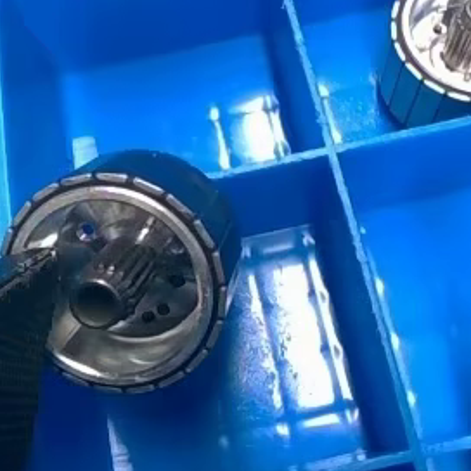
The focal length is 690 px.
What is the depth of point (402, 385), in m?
0.10
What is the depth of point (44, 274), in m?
0.09
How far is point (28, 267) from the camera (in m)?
0.09
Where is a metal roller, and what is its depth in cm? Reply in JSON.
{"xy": [139, 227], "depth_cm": 11.0}
